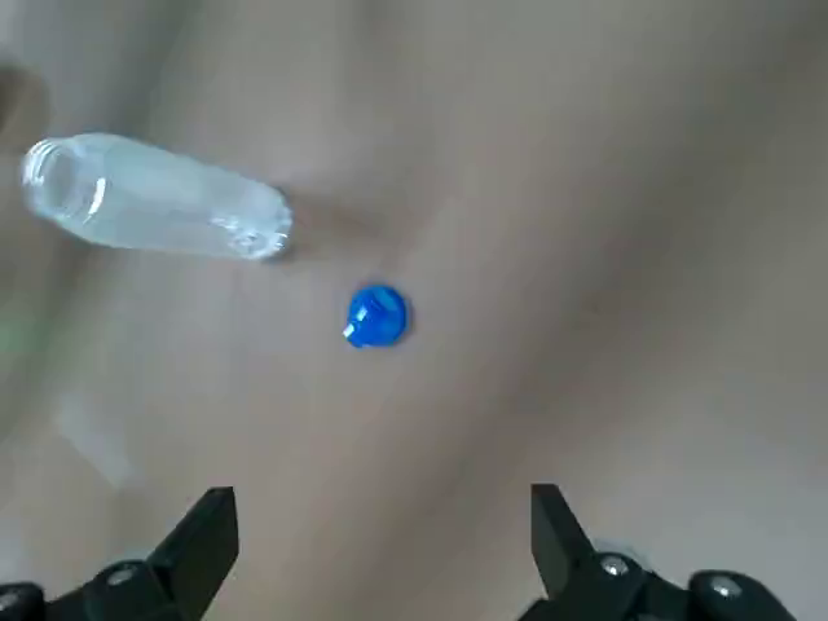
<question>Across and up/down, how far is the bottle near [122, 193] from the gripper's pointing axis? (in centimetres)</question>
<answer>Go 21.0 cm to the left and 11.8 cm up.</answer>
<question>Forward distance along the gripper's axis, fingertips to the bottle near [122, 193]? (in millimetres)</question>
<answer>Around 228 mm forward.</answer>
